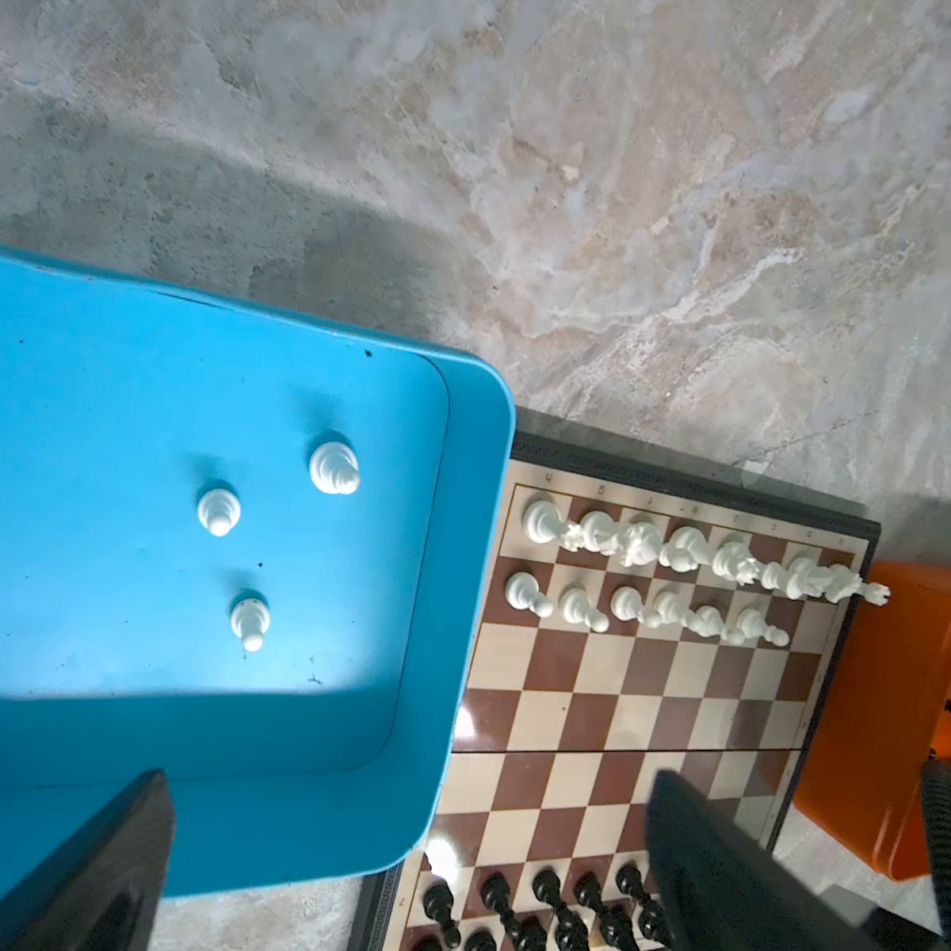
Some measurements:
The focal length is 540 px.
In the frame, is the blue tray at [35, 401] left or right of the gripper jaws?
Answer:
left
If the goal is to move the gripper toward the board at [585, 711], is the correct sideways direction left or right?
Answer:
right
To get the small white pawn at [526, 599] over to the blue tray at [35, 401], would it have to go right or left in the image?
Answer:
left
